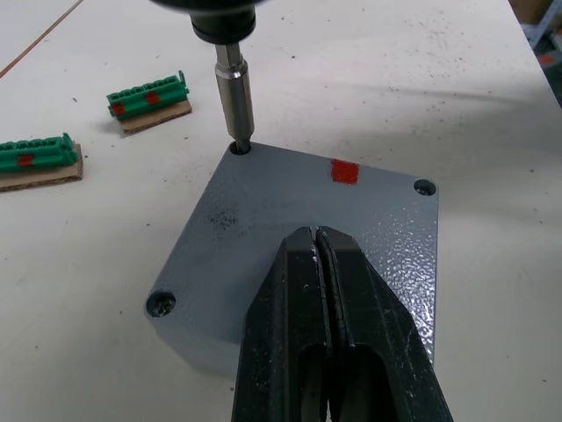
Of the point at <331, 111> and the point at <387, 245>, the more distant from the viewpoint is the point at <331, 111>.
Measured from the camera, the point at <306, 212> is 10.9 cm away.
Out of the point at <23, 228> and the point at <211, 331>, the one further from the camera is the point at <23, 228>.
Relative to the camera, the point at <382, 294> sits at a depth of 7.0 cm.
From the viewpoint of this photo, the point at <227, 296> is 9.5 cm away.
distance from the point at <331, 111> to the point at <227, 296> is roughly 16.5 cm
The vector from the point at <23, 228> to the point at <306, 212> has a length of 14.6 cm.
